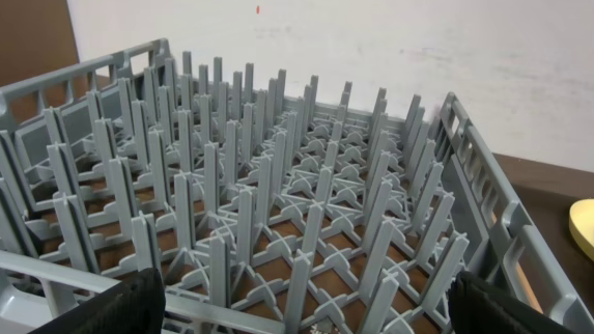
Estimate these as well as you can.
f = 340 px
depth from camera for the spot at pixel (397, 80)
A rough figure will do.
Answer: about 56cm
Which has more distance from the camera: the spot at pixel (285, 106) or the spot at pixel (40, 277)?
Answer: the spot at pixel (285, 106)
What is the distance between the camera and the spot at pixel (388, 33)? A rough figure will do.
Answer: about 53cm
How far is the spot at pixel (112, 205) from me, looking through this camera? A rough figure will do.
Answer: about 33cm
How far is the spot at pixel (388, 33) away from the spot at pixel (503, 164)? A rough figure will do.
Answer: about 29cm
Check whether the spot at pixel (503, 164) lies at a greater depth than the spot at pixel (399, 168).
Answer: yes
